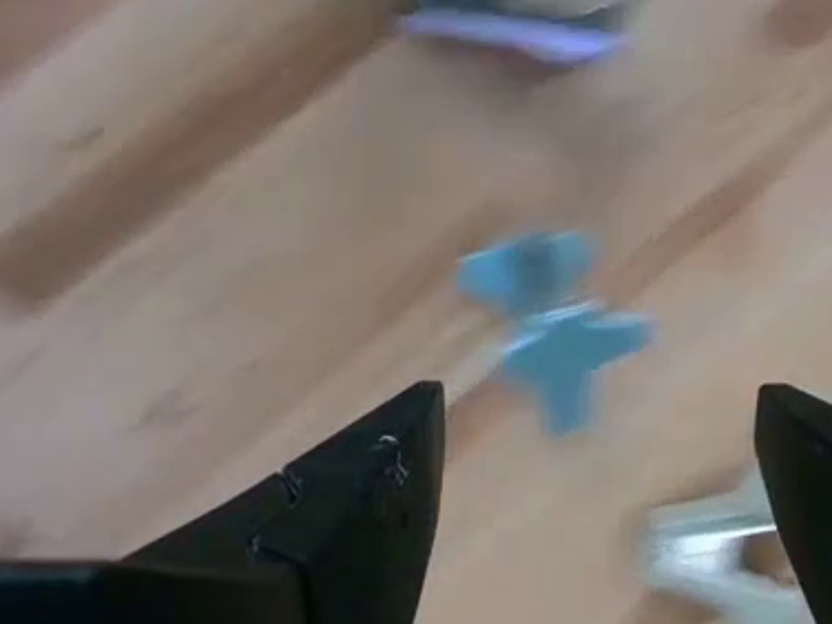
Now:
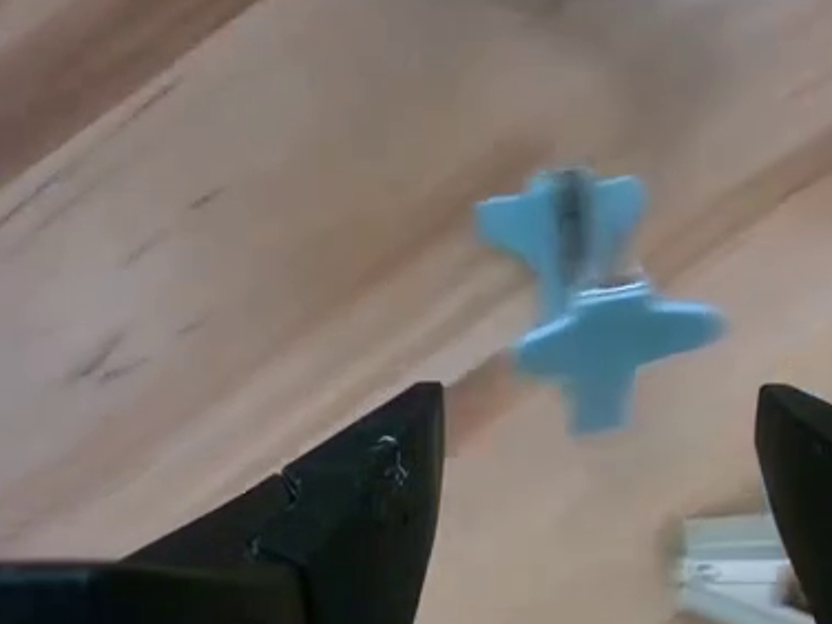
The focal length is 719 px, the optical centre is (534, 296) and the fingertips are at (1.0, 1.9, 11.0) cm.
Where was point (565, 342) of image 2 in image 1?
[538, 350]
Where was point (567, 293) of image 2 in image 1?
[536, 317]
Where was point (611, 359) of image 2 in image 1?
[575, 364]
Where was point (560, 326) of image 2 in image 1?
[533, 339]
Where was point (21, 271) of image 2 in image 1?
[105, 337]
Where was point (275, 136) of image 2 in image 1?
[300, 218]
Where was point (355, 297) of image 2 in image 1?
[366, 341]
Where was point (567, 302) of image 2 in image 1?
[536, 323]
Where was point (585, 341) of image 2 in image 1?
[554, 349]
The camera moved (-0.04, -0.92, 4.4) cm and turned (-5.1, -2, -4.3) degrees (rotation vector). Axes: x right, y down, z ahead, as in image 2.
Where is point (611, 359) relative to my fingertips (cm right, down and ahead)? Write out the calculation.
In image 1: (575, 364)
Lens distortion: small
Without the rotation = (575, 364) rotated by (5.1, 2, 4.3) degrees = (597, 304)
Parallax in y = 304 - 359 = -55 px
Pixels from centre = 304 - 296 = 8 px
Depth = (focal length · move down - pixels from centre · move ahead) / parallax = (719 · (-0.92) - 8 · 4.4) / (-55) = (-661.48 - 35.2) / (-55) = -696.68 / (-55) = 12.7 cm
Right of the camera = (x - centre x) · depth / focal length = (611 - 534) · 12.7 / 719 = 1.4 cm
Down from the camera = (y - centre y) · depth / focal length = (359 - 296) · 12.7 / 719 = 1.1 cm
Offset = (right, down, depth) - fingertips = (1.4, 1.1, 12.7) - (1.0, 1.9, 11.0) = (0.4, -0.8, 1.7) cm
Between the fingers? no
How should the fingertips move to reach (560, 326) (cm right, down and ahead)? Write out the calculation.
In image 1: (533, 339)
Lens distortion: small
Without the rotation = (533, 339) rotated by (5.1, 2, 4.3) degrees = (557, 276)
Parallax in y = 276 - 326 = -50 px
Pixels from centre = 276 - 296 = -20 px
Depth = (focal length · move down - pixels from centre · move ahead) / parallax = (719 · (-0.92) - (-20) · 4.4) / (-50) = (-661.48 - (-88)) / (-50) = -573.48 / (-50) = 11.5 cm
Right of the camera = (x - centre x) · depth / focal length = (560 - 534) · 11.5 / 719 = 0.4 cm
Down from the camera = (y - centre y) · depth / focal length = (326 - 296) · 11.5 / 719 = 0.5 cm
Offset = (right, down, depth) - fingertips = (0.4, 0.5, 11.5) - (1.0, 1.9, 11.0) = (-0.6, -1.4, 0.5) cm
Between the fingers? maybe
